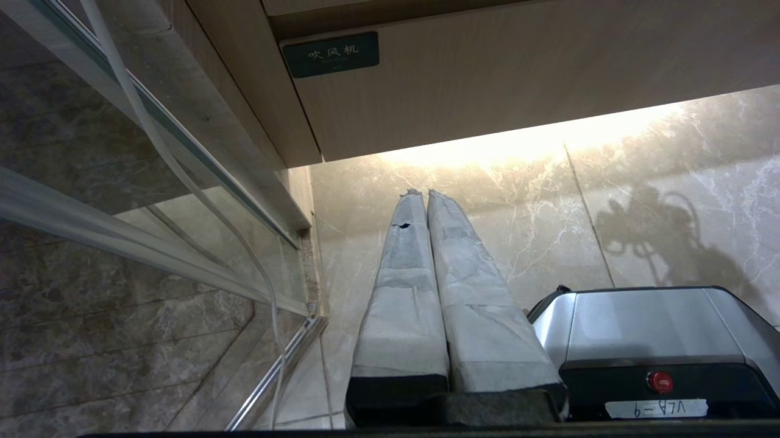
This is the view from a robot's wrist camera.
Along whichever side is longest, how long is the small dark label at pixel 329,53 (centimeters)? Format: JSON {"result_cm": 9.0}
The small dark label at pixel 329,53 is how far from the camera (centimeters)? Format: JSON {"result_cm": 37.6}
